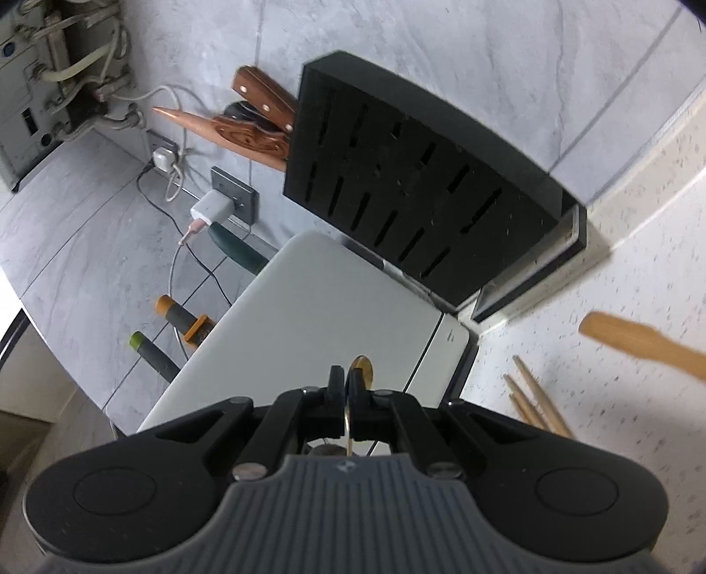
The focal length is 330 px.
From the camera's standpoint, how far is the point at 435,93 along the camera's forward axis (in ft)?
0.77

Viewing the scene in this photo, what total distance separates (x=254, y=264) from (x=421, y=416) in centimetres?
40.6

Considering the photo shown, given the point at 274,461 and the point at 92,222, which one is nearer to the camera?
the point at 274,461

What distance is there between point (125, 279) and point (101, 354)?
14.1cm

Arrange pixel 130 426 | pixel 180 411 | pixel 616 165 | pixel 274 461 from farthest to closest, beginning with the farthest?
pixel 130 426
pixel 180 411
pixel 616 165
pixel 274 461

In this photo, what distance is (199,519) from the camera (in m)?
0.04

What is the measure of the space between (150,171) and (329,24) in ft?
1.79

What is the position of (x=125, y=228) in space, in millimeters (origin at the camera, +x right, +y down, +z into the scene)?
(-434, -137, 521)

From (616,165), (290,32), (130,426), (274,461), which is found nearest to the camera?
(274,461)

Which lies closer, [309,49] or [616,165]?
[616,165]

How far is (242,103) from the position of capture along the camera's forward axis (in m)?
0.33

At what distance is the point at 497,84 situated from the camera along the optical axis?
0.655ft

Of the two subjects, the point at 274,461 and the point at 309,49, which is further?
the point at 309,49

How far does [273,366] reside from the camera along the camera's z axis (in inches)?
13.61

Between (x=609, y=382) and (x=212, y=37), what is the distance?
0.51m

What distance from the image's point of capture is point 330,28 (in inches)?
8.78

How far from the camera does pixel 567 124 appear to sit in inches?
7.48

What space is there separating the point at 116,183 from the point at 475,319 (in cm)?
72.7

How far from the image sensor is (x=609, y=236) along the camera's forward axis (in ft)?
0.73

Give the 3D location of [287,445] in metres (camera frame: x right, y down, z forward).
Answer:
(-0.015, 0.035, 0.072)

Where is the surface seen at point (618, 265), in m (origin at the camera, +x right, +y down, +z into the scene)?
(0.228, -0.029, 0.210)

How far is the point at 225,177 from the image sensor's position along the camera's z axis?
0.47 m

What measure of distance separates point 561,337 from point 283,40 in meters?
0.39
